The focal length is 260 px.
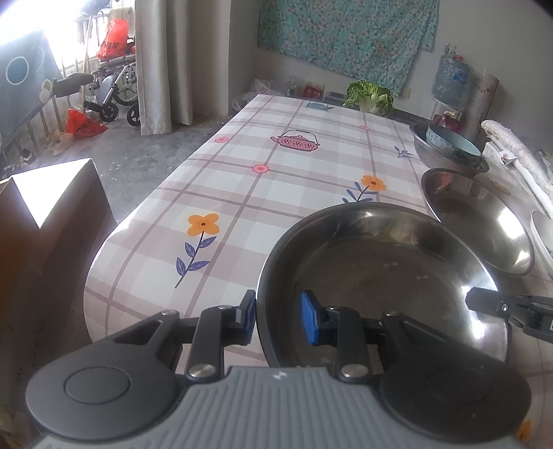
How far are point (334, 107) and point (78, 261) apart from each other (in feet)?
2.204

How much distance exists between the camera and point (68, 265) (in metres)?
0.394

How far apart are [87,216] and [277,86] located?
178.6 centimetres

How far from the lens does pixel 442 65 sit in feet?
4.382

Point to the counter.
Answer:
(277, 180)

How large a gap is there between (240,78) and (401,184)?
5.697 ft

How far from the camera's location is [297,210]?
0.876 ft

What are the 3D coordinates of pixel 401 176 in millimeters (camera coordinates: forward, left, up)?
(345, -182, 88)

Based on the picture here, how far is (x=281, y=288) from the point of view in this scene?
15.1 cm

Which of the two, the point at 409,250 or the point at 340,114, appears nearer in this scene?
the point at 409,250

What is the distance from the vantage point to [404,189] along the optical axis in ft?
1.049

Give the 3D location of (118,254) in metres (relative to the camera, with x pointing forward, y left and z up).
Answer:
(0.201, 0.145, -0.018)

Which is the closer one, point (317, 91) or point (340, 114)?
point (340, 114)

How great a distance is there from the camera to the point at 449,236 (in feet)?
0.585

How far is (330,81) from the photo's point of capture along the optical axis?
1.821m

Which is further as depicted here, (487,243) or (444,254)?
(487,243)

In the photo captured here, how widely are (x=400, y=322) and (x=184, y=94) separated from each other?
5.437 ft

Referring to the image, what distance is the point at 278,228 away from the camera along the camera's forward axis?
0.246 m
